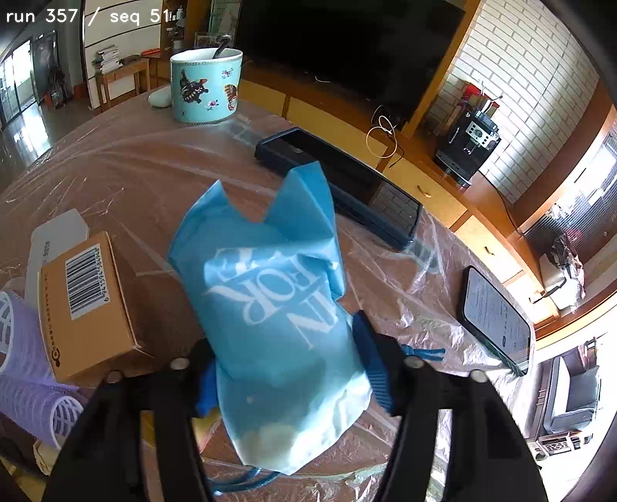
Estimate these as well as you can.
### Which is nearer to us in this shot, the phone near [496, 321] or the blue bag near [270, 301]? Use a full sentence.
Between the phone near [496, 321] and the blue bag near [270, 301], the one closer to the camera is the blue bag.

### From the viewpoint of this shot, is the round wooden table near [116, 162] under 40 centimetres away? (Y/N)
Y.

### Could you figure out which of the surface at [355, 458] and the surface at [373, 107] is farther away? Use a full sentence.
Between the surface at [373, 107] and the surface at [355, 458], the one that lies farther from the camera is the surface at [373, 107].

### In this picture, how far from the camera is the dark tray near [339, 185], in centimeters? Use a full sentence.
The depth of the dark tray near [339, 185] is 18.7 centimetres.

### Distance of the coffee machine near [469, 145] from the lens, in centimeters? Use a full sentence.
The range from the camera to the coffee machine near [469, 145] is 76.7 centimetres.

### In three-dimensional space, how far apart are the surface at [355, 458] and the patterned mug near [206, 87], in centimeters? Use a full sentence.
The direct distance between the surface at [355, 458] and the patterned mug near [206, 87] works out to 33.4 centimetres.

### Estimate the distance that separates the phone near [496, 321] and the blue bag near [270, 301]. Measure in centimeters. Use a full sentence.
The phone near [496, 321] and the blue bag near [270, 301] are 22.8 centimetres apart.

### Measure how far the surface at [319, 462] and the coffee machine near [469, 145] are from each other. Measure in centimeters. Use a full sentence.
The straight-line distance between the surface at [319, 462] and the coffee machine near [469, 145] is 119.4 centimetres.

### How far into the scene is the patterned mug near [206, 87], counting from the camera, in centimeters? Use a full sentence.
From the look of it, the patterned mug near [206, 87] is 18.5 centimetres from the camera.

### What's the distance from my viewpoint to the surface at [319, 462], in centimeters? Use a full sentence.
The distance from the camera to the surface at [319, 462] is 9.8 centimetres.

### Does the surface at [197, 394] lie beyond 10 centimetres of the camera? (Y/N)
N.

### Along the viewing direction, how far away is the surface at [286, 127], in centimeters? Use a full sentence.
The photo places the surface at [286, 127] at a depth of 24.4 centimetres.

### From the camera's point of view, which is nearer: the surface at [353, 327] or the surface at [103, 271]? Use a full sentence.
Of the surface at [103, 271] and the surface at [353, 327], the one nearer the lens is the surface at [103, 271].

